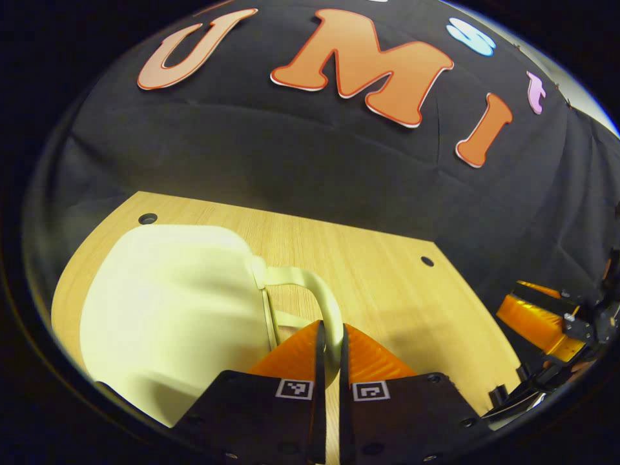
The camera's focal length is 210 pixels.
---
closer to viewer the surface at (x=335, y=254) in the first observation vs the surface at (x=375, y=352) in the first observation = surface at (x=375, y=352) in the first observation
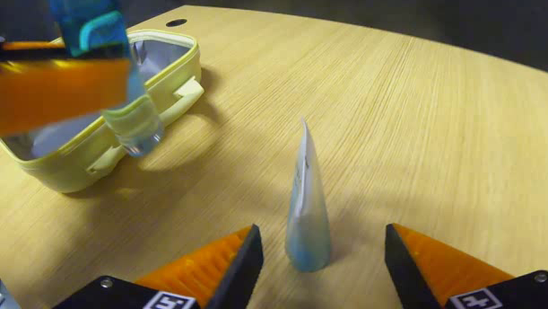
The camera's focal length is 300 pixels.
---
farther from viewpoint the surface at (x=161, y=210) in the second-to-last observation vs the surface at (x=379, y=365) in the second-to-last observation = surface at (x=161, y=210) in the second-to-last observation
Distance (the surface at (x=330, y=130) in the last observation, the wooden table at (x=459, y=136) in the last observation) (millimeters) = 149
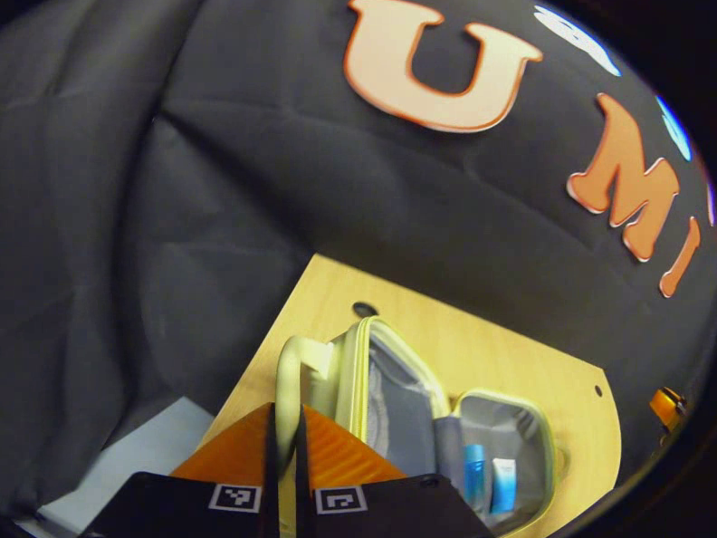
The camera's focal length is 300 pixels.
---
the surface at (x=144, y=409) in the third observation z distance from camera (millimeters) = 649
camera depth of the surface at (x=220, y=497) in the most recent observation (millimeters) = 50
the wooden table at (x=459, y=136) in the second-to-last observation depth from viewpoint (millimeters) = 274
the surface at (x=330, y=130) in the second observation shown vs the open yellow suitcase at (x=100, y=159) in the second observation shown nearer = open yellow suitcase at (x=100, y=159) in the second observation shown
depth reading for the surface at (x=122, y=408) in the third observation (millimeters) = 560
